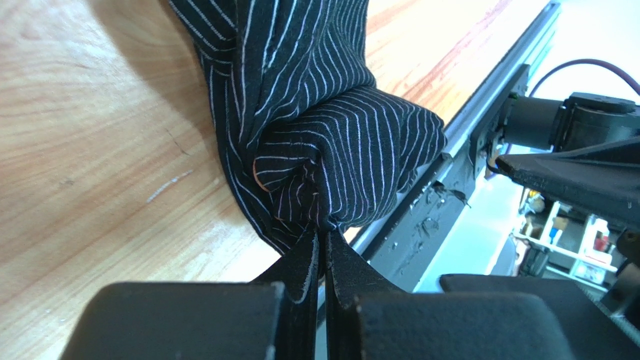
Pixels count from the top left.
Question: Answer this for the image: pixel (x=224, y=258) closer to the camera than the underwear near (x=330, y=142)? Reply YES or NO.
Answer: NO

